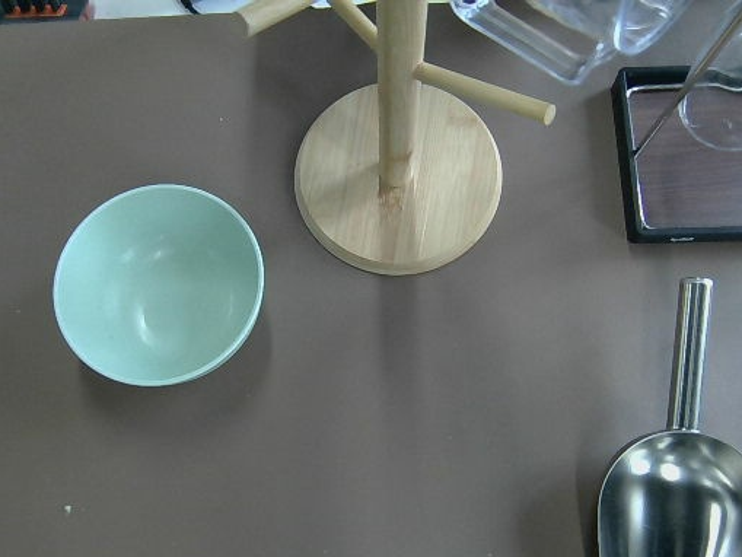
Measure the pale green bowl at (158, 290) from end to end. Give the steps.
Physical size ≈ 13.4 cm
Edge pixels: (54, 285), (263, 285)
Size in pixels = 263 - 54 = 209 px
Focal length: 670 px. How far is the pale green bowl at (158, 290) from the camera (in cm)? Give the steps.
Distance from the camera = focal length · physical size / size in pixels = 670 · 13.4 / 209 = 43.0 cm
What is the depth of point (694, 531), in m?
0.40
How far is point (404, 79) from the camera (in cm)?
36.3
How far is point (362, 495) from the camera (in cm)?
44.6
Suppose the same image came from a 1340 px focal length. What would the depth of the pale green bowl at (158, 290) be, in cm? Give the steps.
Distance from the camera = focal length · physical size / size in pixels = 1340 · 13.4 / 209 = 85.9 cm
